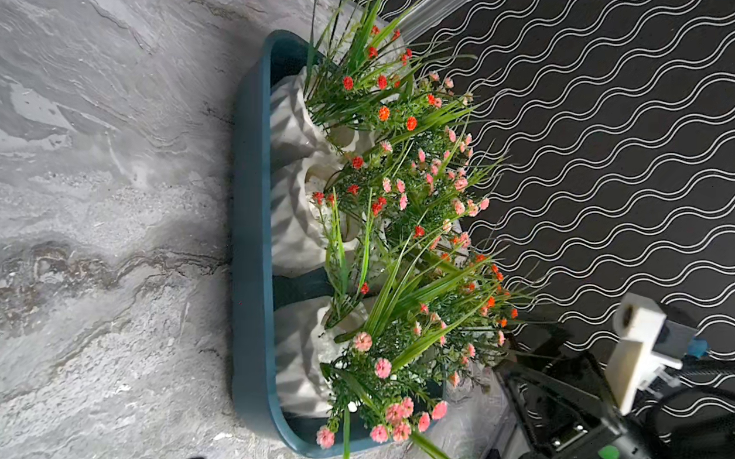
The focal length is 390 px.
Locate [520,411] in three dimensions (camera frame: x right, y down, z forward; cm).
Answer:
(13.0, 14.5, 32.3)

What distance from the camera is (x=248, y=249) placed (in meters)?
0.306

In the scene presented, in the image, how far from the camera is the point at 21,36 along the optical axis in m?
0.268

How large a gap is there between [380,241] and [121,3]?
279 mm

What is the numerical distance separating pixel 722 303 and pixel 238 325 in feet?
2.282

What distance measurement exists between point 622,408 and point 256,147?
0.351 meters

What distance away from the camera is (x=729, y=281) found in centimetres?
57.7

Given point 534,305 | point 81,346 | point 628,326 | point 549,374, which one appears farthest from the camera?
point 534,305

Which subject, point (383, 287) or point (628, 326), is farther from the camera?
point (628, 326)

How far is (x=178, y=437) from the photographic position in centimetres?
26.6

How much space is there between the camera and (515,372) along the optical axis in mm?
331

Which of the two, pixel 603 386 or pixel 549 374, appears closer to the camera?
pixel 603 386

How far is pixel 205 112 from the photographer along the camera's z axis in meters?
0.369

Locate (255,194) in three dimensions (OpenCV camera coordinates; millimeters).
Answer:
(-86, -24, 307)

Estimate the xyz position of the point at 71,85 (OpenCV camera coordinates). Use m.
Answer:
(-0.207, -0.093, 0.283)

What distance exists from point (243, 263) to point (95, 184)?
11.1 cm

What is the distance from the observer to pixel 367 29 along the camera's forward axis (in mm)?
321

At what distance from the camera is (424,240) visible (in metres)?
0.312

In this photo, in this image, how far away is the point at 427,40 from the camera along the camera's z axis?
86.0cm

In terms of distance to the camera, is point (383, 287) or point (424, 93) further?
point (424, 93)

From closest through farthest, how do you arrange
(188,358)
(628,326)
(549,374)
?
(188,358), (628,326), (549,374)

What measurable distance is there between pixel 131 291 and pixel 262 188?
0.370ft

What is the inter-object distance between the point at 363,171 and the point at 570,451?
0.869ft
